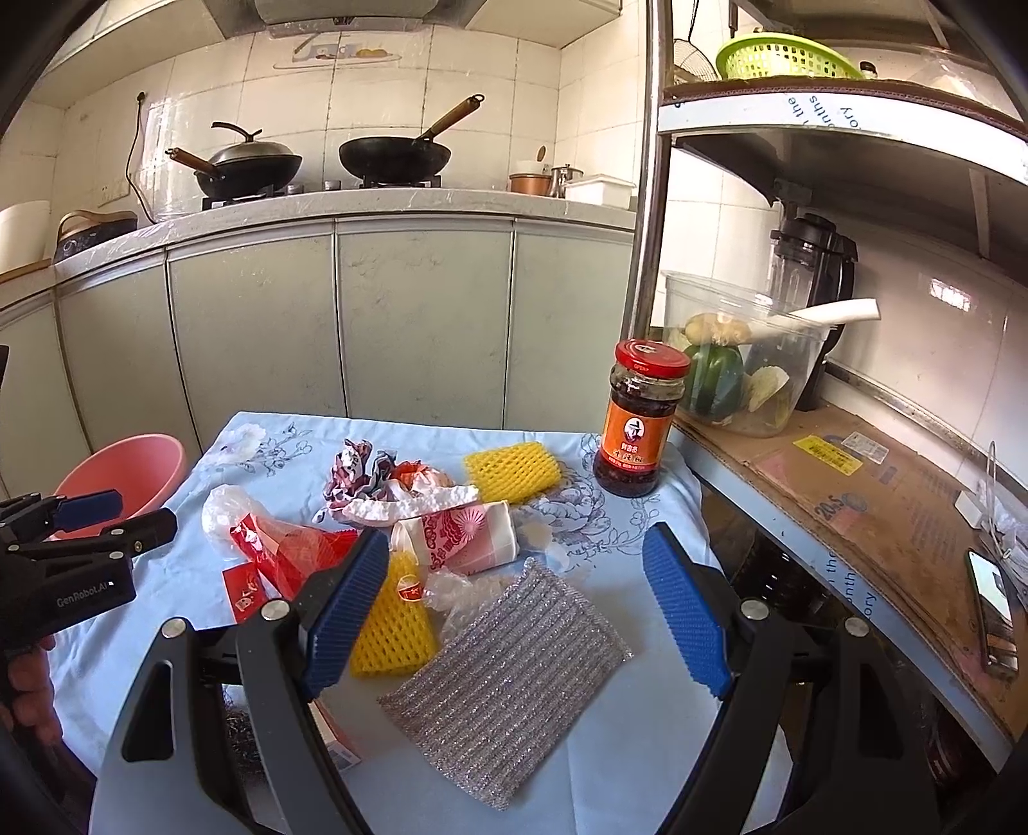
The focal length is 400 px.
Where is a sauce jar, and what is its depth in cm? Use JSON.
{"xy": [647, 378], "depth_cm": 30.2}
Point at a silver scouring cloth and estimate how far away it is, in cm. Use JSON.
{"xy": [490, 706], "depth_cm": 16.6}
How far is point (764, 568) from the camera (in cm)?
55.6
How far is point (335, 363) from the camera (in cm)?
80.5
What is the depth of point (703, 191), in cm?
73.2
